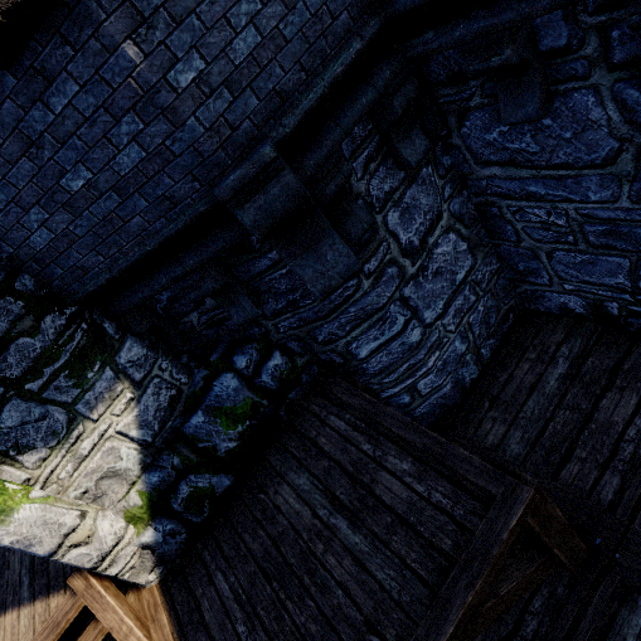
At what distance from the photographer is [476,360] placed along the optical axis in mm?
5784

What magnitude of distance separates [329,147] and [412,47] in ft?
3.43

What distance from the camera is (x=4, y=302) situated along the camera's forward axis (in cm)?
307

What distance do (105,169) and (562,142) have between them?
368 centimetres

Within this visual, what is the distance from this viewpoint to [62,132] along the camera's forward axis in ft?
7.80

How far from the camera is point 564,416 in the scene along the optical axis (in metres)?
4.97

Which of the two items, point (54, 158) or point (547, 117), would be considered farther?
point (547, 117)

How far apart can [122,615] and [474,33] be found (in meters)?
5.66

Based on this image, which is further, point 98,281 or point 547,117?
point 547,117

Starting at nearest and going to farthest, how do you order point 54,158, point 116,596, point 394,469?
point 54,158
point 394,469
point 116,596

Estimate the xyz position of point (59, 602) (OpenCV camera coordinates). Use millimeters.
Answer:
(-2700, 2910, 4012)

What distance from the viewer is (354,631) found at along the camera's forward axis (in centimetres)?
292

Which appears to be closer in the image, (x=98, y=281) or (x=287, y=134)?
(x=287, y=134)

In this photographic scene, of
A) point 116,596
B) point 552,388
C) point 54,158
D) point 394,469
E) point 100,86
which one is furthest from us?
point 552,388

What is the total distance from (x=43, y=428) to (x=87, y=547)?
1.23 metres

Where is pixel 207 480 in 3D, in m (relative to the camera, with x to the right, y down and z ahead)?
(-1.19, 1.66, 4.13)

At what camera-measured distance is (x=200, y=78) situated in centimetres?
234

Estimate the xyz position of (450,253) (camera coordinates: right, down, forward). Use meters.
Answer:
(1.51, -0.79, 4.89)

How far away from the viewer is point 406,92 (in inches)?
136

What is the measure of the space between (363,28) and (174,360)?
3.50 meters

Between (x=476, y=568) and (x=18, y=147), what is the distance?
4030 millimetres

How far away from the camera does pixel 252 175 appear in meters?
2.53

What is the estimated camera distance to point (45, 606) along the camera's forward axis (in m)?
4.10
